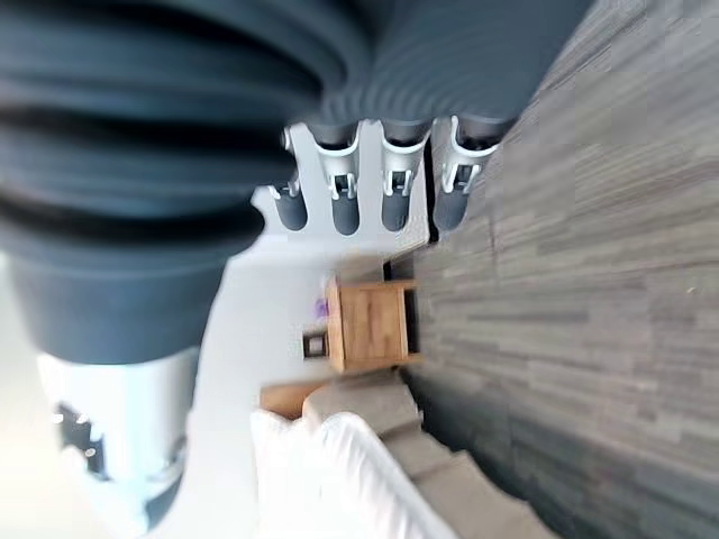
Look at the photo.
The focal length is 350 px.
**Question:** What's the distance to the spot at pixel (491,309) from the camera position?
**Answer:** 43.2 in

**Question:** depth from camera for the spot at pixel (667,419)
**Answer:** 25.7 in

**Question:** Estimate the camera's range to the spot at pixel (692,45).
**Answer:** 21.6 in

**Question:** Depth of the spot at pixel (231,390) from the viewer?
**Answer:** 63.8 in

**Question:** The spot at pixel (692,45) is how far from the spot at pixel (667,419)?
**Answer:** 25.3 in

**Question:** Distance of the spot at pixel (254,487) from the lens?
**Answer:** 62.9 in

